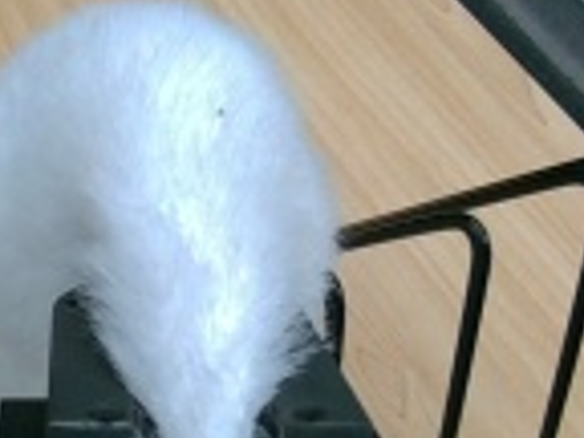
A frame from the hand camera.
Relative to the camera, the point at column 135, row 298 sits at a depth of 9 cm.
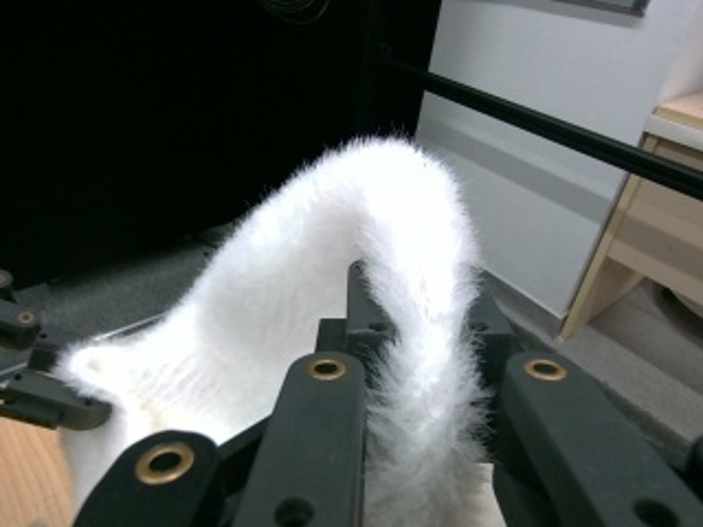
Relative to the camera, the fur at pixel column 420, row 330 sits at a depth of 8 cm.
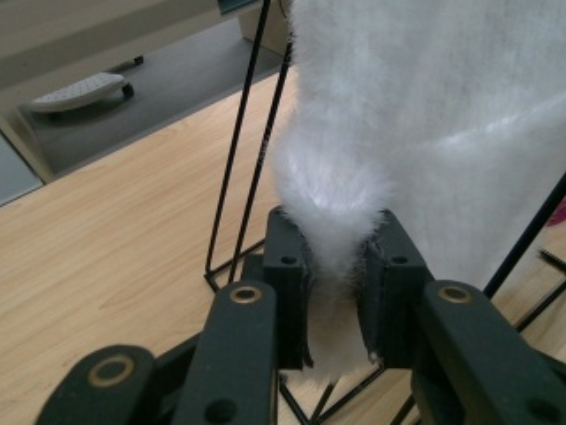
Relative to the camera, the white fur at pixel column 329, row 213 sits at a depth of 9 cm.
